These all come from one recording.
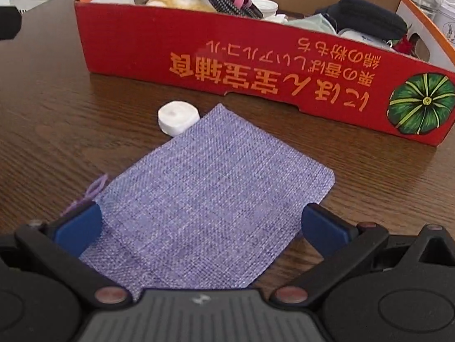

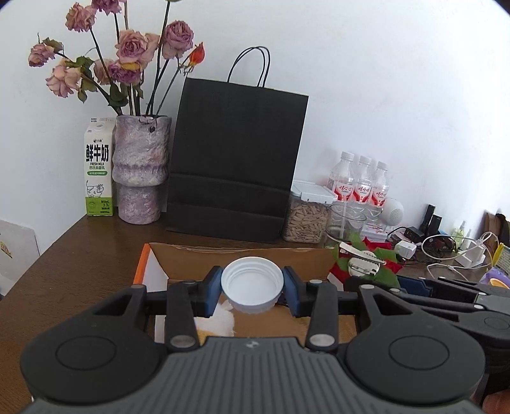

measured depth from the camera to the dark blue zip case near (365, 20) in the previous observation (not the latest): 23 cm
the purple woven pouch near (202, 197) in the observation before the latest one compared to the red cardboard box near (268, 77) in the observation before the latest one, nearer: the purple woven pouch
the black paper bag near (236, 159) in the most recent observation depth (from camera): 47 cm
